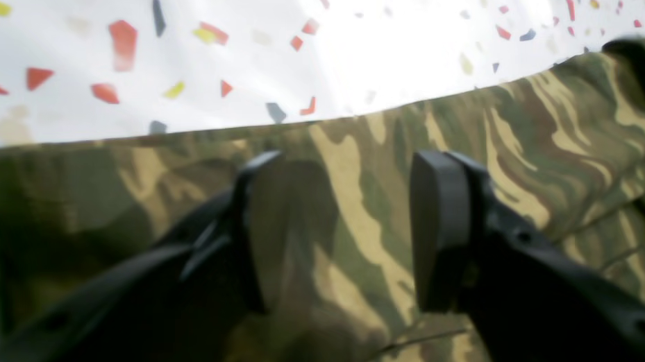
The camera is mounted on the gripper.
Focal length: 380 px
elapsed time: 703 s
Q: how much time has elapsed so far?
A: 703 s have elapsed so far.
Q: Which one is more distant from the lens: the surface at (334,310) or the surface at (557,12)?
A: Of the surface at (334,310) and the surface at (557,12), the more distant from the viewpoint is the surface at (557,12).
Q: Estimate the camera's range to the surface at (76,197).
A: The camera's distance to the surface at (76,197) comes out to 11.9 cm.
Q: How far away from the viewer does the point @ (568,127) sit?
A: The image puts the point @ (568,127) at a depth of 22.8 cm.
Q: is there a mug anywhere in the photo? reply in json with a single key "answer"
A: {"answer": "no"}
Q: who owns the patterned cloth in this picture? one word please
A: unknown
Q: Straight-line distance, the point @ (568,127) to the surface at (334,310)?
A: A straight line from the point @ (568,127) to the surface at (334,310) would be 19.4 cm long.
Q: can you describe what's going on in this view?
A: two dark gripper fingers reach in from the bottom of the view, over a piece of camouflage fabric in greens and browns. the fabric lies on a white surface scattered with colorful terrazzo-like flecks. nothing else stands out in the scene.
